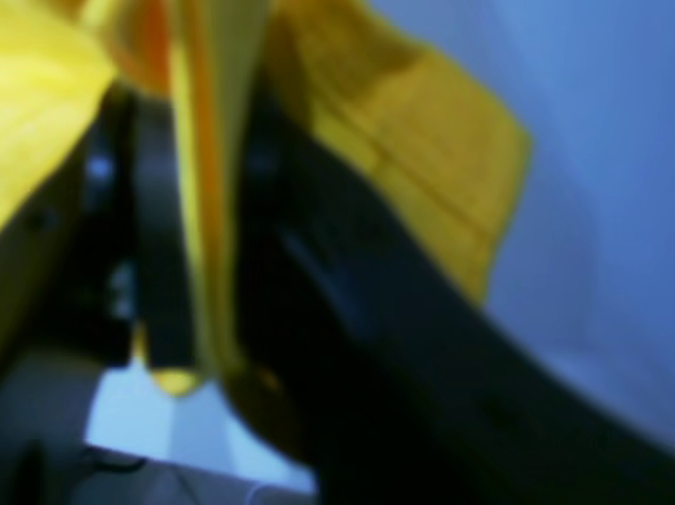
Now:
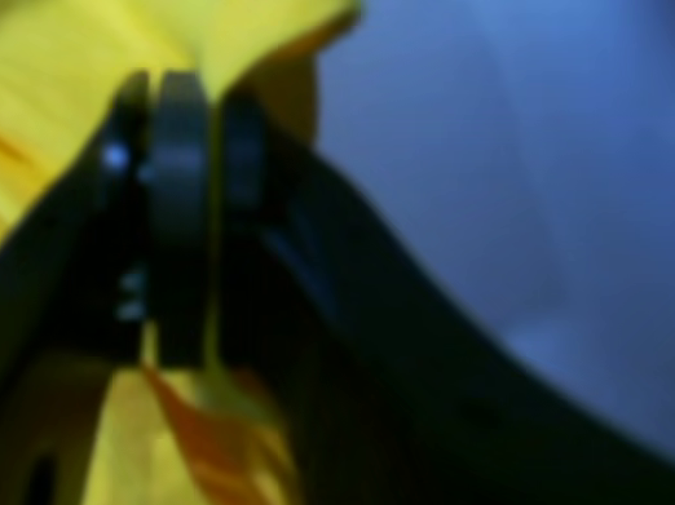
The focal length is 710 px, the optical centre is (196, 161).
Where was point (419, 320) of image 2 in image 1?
on the gripper
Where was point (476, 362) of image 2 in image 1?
on the gripper
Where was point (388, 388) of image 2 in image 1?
on the gripper
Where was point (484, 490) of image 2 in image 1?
on the gripper
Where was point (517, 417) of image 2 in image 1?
on the gripper
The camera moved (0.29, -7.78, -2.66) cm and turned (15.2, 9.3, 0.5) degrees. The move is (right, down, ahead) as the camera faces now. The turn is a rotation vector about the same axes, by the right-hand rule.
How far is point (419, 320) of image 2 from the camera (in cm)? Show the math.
In image 1: it moves with the camera, so can't triangulate
Depth ≈ 6.8 cm
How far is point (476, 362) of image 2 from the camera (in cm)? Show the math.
In image 1: it moves with the camera, so can't triangulate
Depth ≈ 6.3 cm
